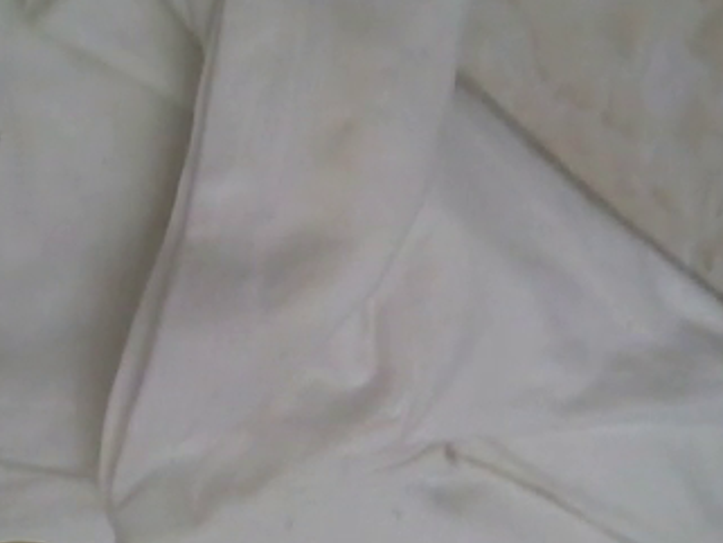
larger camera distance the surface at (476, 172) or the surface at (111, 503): the surface at (476, 172)
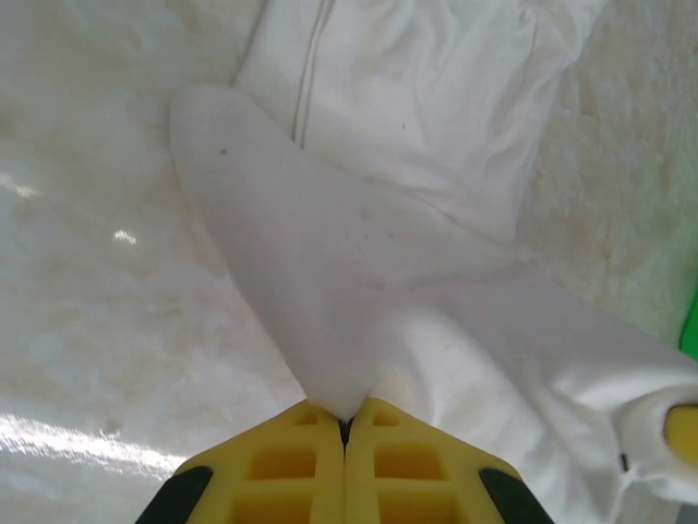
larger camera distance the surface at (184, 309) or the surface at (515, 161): the surface at (515, 161)
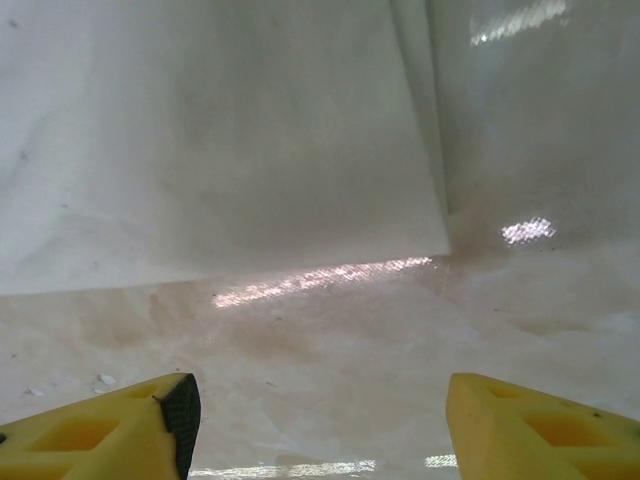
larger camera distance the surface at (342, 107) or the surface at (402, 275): the surface at (402, 275)
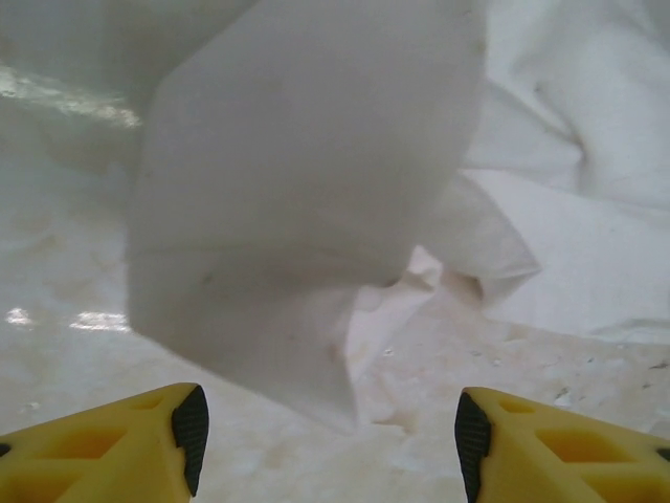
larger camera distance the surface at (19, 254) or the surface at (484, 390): the surface at (19, 254)
